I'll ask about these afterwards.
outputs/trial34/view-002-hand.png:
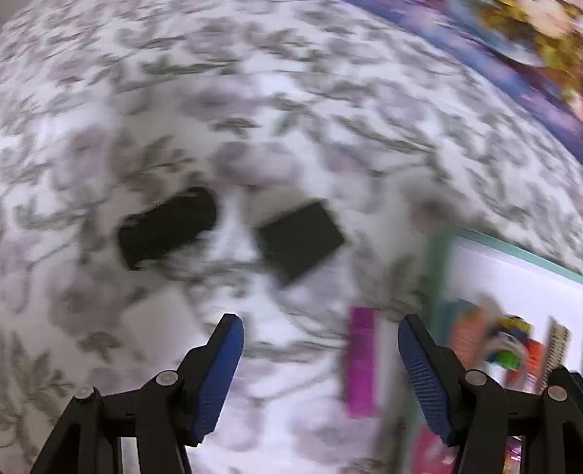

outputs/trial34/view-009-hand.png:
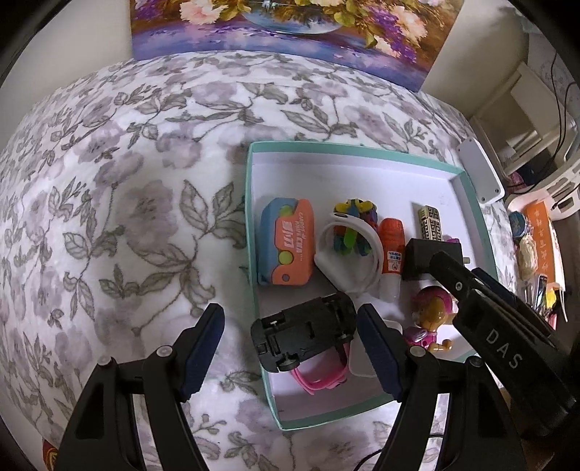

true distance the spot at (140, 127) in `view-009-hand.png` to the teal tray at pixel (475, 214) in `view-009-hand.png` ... 17.5 inches
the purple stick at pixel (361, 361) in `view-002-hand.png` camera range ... 7.3 inches
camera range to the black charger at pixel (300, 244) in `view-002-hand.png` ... 7.1 inches
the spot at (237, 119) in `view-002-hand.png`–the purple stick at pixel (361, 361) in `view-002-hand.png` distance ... 8.2 inches
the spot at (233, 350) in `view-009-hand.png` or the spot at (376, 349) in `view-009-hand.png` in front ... the spot at (376, 349) in `view-009-hand.png`
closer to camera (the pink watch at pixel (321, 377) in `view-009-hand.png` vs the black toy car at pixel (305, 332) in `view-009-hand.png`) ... the black toy car
